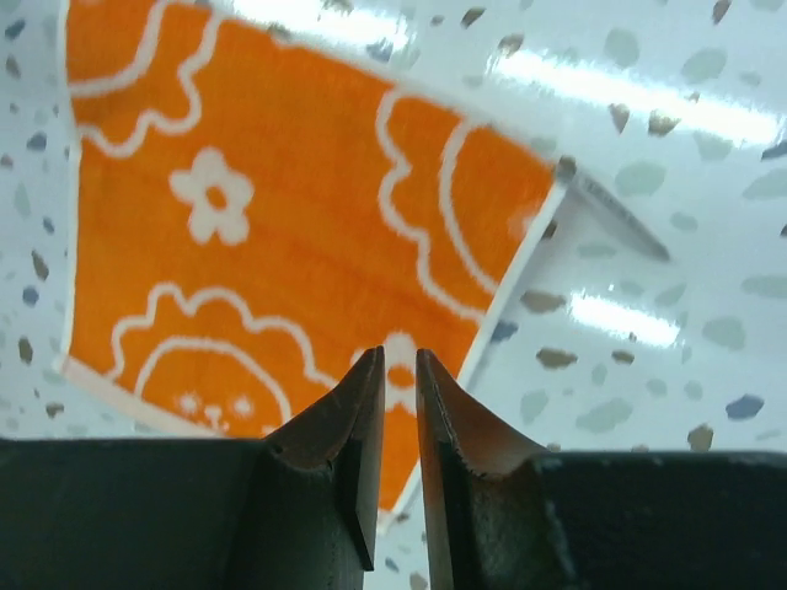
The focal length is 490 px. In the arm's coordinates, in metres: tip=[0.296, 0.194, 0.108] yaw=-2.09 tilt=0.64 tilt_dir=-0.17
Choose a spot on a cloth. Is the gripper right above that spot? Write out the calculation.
Cloth: pixel (285, 214)
Spot straight below the gripper: (446, 289)
Gap right in the image ~ -0.084 m
Gap up in the image ~ 0.034 m
Image right, in the arm's axes = (cos(yaw), sin(yaw)) = (cos(-2.09), sin(-2.09)) = (-0.496, -0.868)
Image up, in the arm's axes = (-sin(yaw), cos(yaw)) = (0.868, -0.496)
Move = gap right * image right + gap up * image up = -0.084 * (-0.496, -0.868) + 0.034 * (0.868, -0.496) = (0.071, 0.056) m
Goal = tip + move = (0.296, 0.194) + (0.071, 0.056) = (0.367, 0.250) m
Distance to move = sqrt(0.071**2 + 0.056**2) = 0.090 m
Lined up (within 0.02 m)? 0.090 >= 0.02, so no
